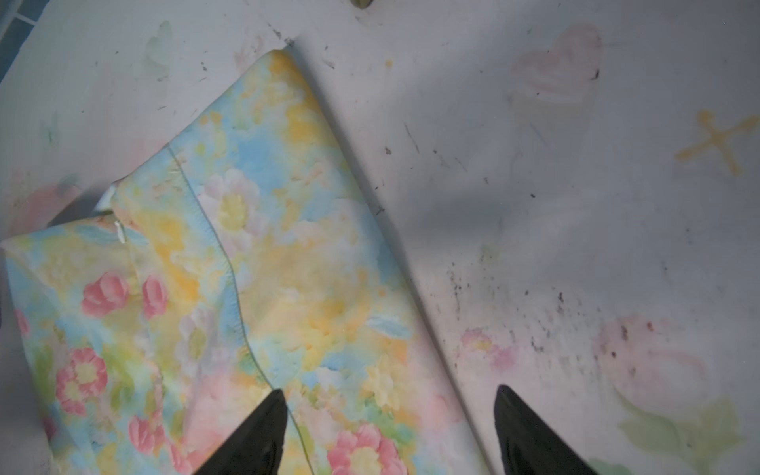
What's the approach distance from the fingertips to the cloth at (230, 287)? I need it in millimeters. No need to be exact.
Approximately 86 millimeters.

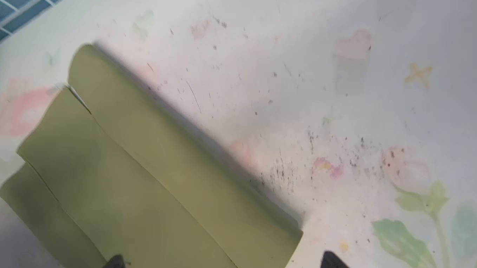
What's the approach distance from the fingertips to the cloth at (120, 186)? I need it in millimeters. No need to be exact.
Approximately 194 millimeters.

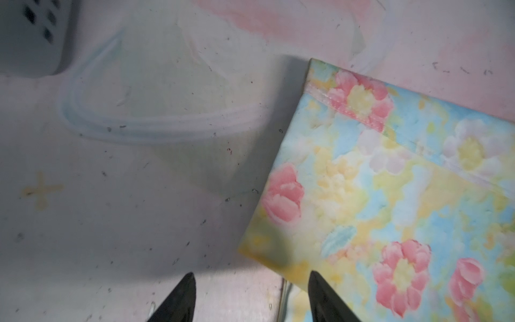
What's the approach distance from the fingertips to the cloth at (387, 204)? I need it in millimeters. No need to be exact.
Approximately 41 millimeters.

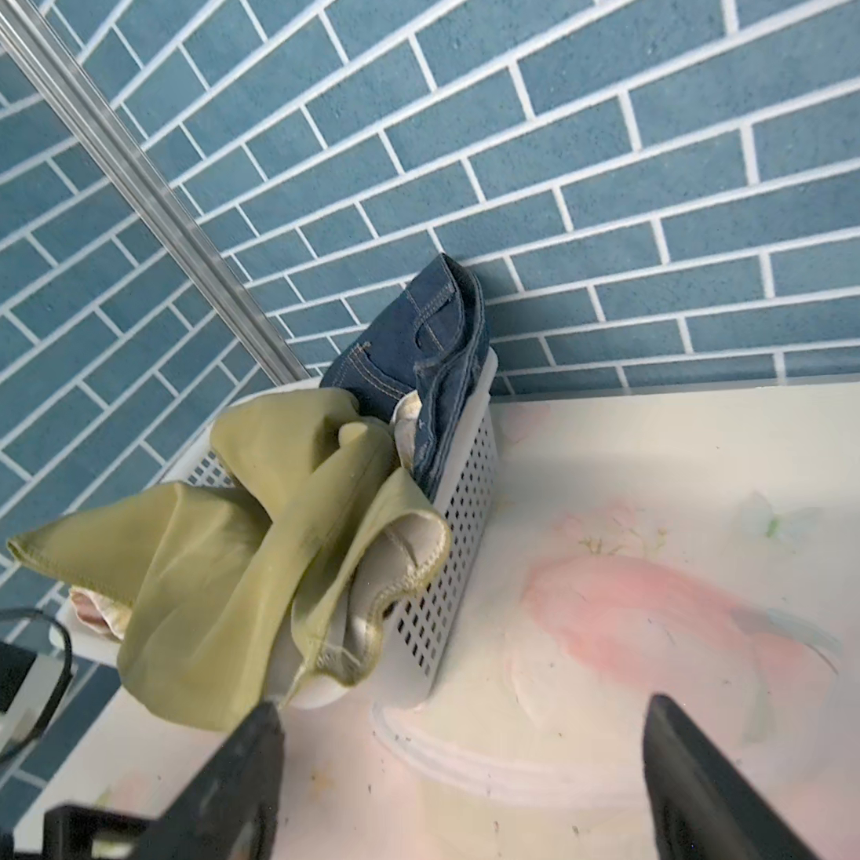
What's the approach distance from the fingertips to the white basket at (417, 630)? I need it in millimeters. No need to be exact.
Approximately 184 millimeters.

